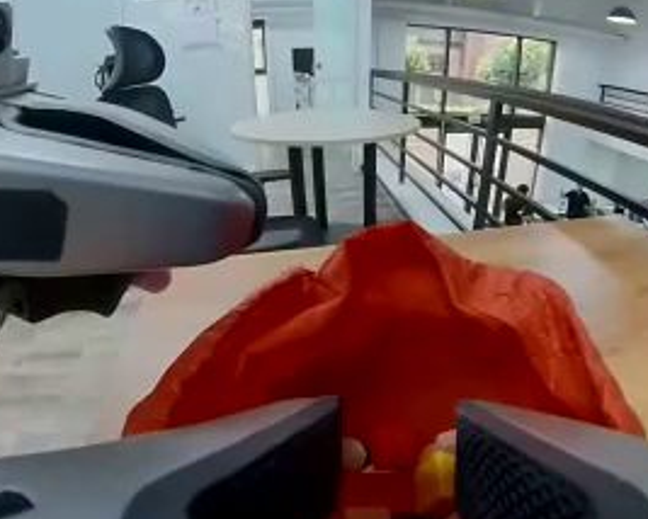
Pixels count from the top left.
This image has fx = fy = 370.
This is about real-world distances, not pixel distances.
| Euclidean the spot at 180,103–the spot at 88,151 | 364.4 cm |
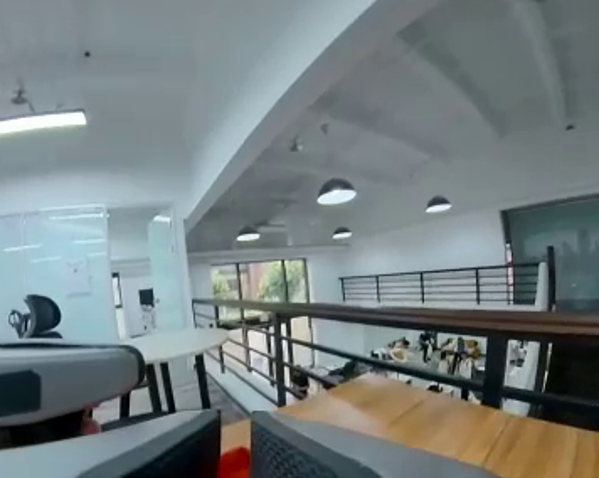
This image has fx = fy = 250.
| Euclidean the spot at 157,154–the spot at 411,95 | 390.1 cm |
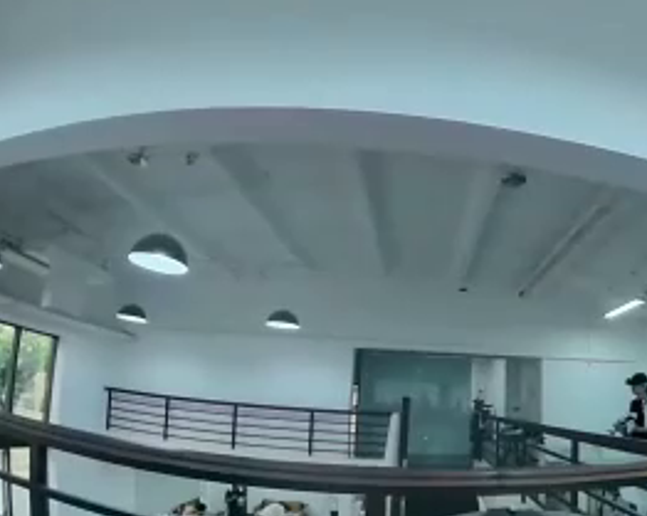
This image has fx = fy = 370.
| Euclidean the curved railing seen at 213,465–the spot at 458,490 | 74.7 cm |
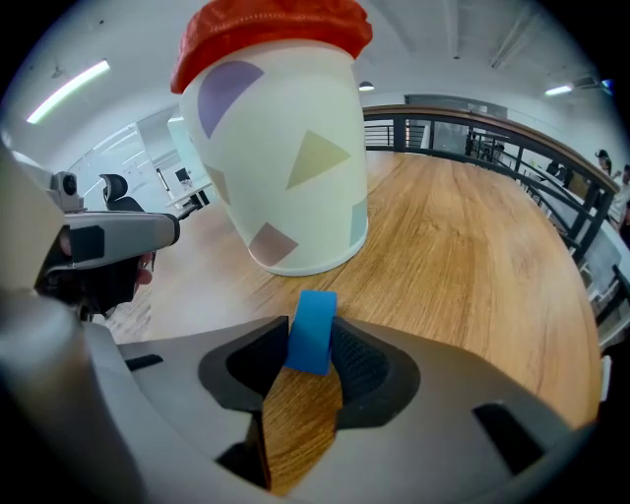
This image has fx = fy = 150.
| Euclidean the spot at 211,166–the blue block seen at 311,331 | 15.3 cm |
